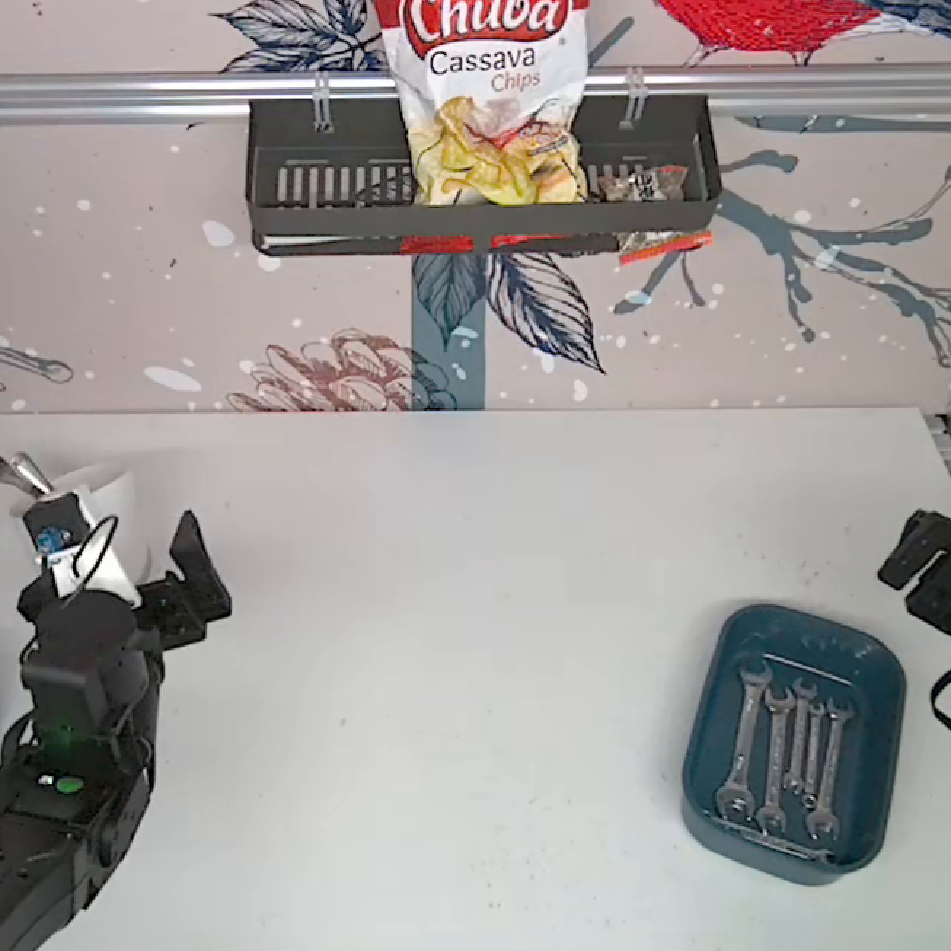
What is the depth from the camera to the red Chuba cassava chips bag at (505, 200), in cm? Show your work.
Edge pixels: (421, 201), (589, 200)
Real size ≈ 14.1 cm
Size in pixels = √((589 - 421)² + (201 - 200)²) = 168 px
Focal length ≈ 1060 px
Depth = focal length · real size / size in pixels = 1060 · 14.1 / 168 = 89.0 cm
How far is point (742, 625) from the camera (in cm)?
99.7
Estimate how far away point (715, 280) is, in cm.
116.2
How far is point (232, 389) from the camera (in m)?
1.24
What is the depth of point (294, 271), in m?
1.14
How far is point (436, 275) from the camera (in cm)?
115.0
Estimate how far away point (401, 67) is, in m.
0.86
